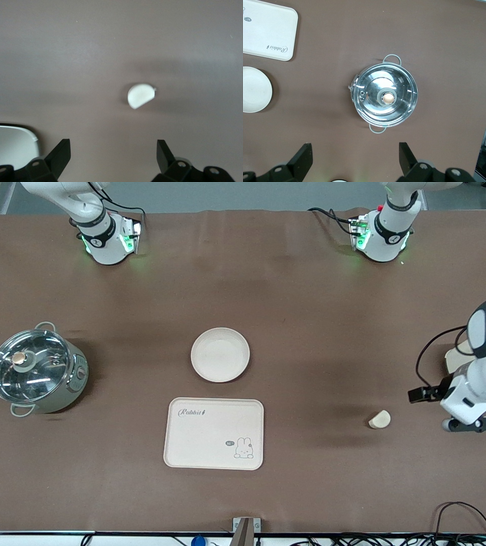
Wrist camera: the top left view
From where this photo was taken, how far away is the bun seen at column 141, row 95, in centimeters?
Roughly 33.2 cm.
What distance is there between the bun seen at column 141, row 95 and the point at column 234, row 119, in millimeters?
Roughly 252 mm.
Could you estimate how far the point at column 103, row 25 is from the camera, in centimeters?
Roughly 32.4 cm.
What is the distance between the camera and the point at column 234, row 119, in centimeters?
Roughly 37.0 cm.
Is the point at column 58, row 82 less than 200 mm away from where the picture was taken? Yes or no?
No.
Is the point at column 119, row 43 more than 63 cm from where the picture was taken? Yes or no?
No.
